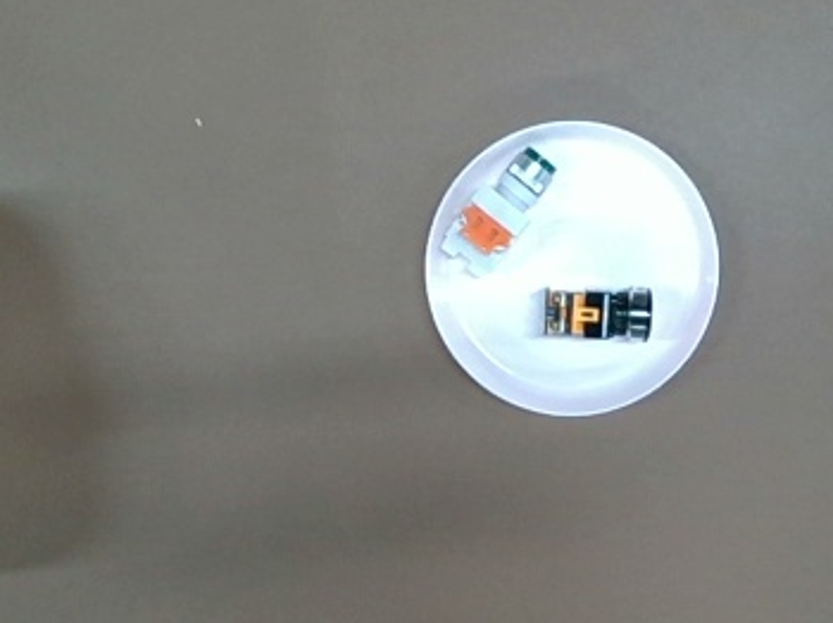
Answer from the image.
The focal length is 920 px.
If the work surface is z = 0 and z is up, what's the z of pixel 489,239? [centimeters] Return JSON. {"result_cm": 3.0}
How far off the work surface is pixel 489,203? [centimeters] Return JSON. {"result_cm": 2.8}
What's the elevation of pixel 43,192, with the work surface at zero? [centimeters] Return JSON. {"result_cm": 0.0}
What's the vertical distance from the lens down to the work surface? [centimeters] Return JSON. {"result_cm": 60.2}
